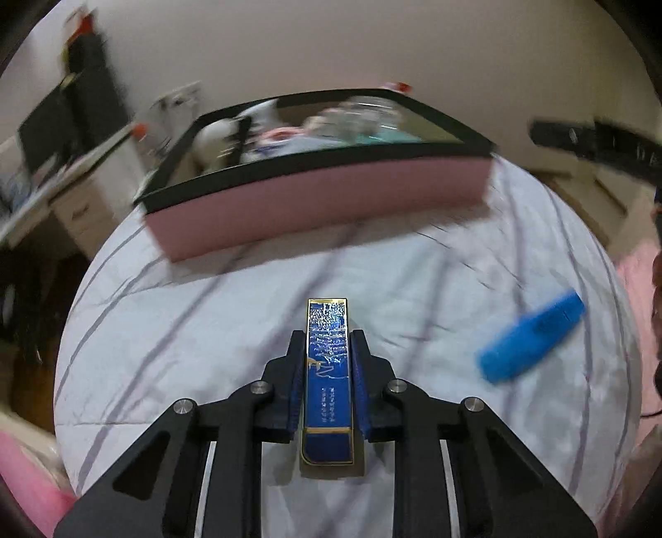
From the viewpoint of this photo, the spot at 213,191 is 146 millimetres away.
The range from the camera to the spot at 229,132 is 171 millimetres.
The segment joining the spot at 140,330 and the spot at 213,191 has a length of 102 millimetres.
